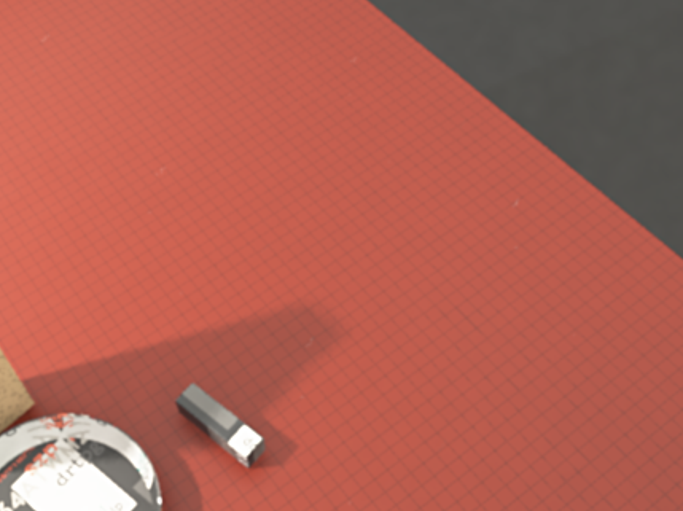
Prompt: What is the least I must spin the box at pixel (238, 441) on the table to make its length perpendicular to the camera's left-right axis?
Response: 52 deg

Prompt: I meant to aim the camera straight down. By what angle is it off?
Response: 34 deg

